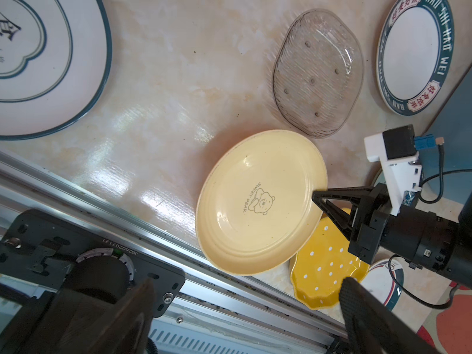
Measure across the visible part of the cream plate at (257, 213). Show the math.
Physical span ~ 20.4 cm
Opposite edges: (218, 268), (304, 136)
Apparent span = sqrt((304 - 218)**2 + (268 - 136)**2) = 158 px
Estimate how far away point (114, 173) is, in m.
0.232
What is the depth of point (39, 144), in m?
0.204
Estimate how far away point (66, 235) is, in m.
0.222
